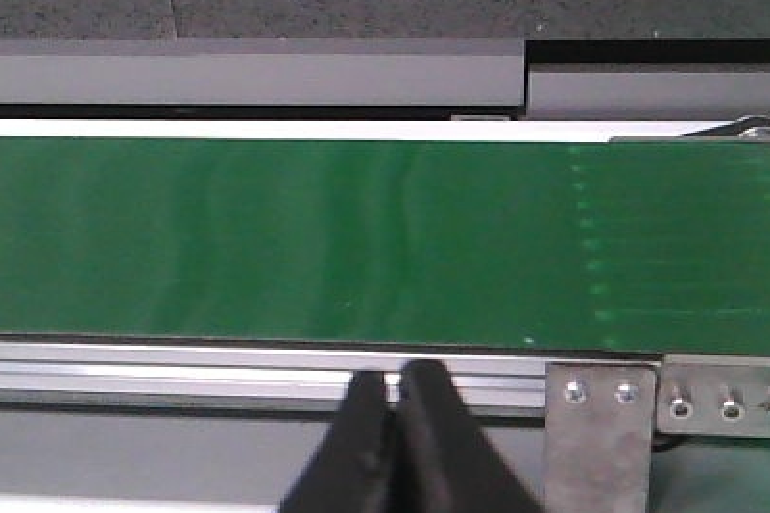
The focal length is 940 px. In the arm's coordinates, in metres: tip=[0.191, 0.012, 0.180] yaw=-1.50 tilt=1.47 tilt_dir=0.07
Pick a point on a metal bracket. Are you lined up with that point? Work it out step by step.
Metal bracket: at (605, 442)
Spot straight below the gripper: below the picture
Offset right in the picture ≈ 0.062 m
Offset up in the picture ≈ 0.146 m
Picture right, in the arm's axes = (cos(yaw), sin(yaw)) = (cos(-1.50), sin(-1.50)) = (0.071, -0.997)
Picture up, in the arm's axes = (-sin(yaw), cos(yaw)) = (0.997, 0.071)
Move = offset right * picture right + offset up * picture up = 0.062 * (0.071, -0.997) + 0.146 * (0.997, 0.071) = (0.150, -0.051) m
New position = tip + move = (0.191, 0.012) + (0.150, -0.051) = (0.341, -0.039) m
Length of the move = sqrt(0.150^2 + (-0.051)^2) = 0.158 m
Lined up (within 0.02 m)? 0.158 >= 0.02, so no
